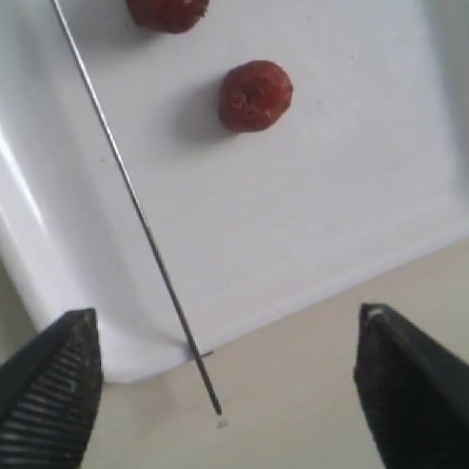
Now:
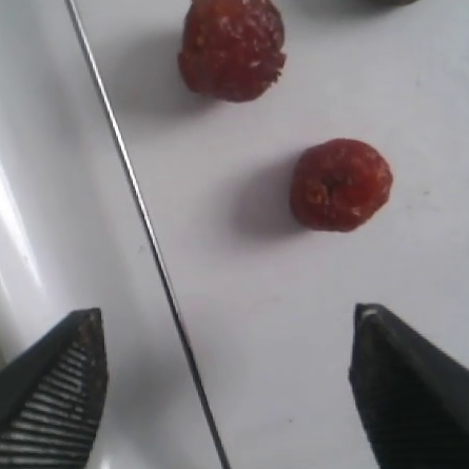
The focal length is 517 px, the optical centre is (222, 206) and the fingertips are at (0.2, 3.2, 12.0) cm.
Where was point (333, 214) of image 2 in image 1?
[251, 115]
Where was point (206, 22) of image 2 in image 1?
out of view
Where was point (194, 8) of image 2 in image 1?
out of view
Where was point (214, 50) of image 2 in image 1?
out of view
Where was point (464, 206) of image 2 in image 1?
[346, 110]
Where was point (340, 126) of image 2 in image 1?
[254, 51]
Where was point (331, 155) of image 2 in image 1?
[248, 72]
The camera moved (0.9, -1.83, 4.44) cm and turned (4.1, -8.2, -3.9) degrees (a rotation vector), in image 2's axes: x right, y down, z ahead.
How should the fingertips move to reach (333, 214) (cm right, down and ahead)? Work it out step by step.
Match in image 1: (251, 115)
Lens distortion: small
Without the rotation = (251, 115) rotated by (-4.1, 8.2, 3.9) degrees = (331, 156)
Parallax in y = 156 - 214 = -58 px
Pixels from centre = 156 - 206 = -50 px
Depth = (focal length · move down - pixels from centre · move ahead) / parallax = (517 · (-1.83) - (-50) · 4.44) / (-58) = (-946.11 - (-222)) / (-58) = -724.11 / (-58) = 12.5 cm
Right of the camera = (x - centre x) · depth / focal length = (333 - 222) · 12.5 / 517 = 2.7 cm
Down from the camera = (y - centre y) · depth / focal length = (214 - 206) · 12.5 / 517 = 0.2 cm
Offset = (right, down, depth) - fingertips = (2.7, 0.2, 12.5) - (0.2, 3.2, 12.0) = (2.5, -3.0, 0.5) cm
If I closed now, would that point be between the fingertips? no
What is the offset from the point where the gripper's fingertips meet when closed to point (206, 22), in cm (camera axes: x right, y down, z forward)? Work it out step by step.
Match in image 1: out of view, so can't triangulate
Depth ≈ 11.7 cm
Right of the camera = (x - centre x) · depth / focal length = (206 - 222) · 11.7 / 517 = -0.4 cm
Down from the camera = (y - centre y) · depth / focal length = (22 - 206) · 11.7 / 517 = -4.2 cm
Offset = (right, down, depth) - fingertips = (-0.4, -4.2, 11.7) - (0.2, 3.2, 12.0) = (-0.6, -7.4, -0.3) cm
If I closed now, would that point be between the fingertips? no
